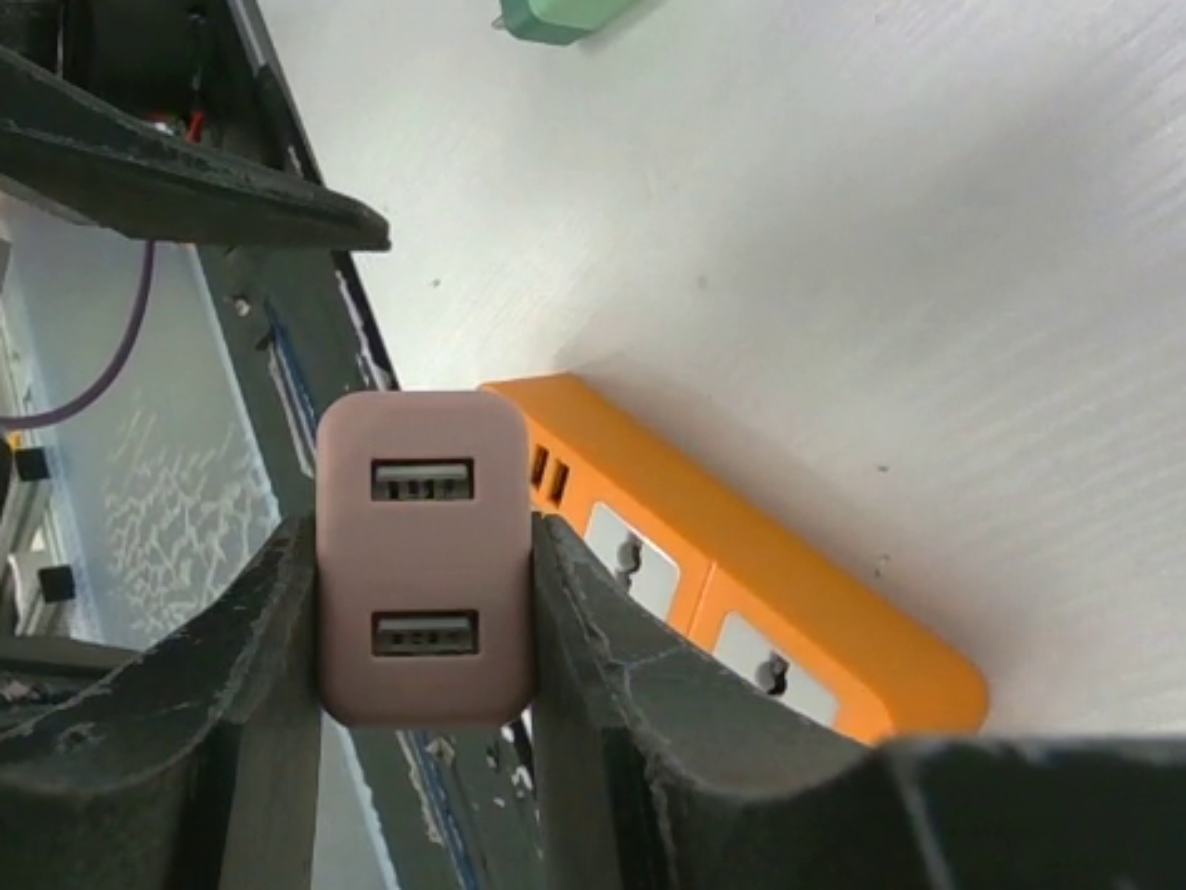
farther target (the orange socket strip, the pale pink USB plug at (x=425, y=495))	the orange socket strip
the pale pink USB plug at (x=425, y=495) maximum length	1.5 in
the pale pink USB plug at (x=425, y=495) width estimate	1.0 in
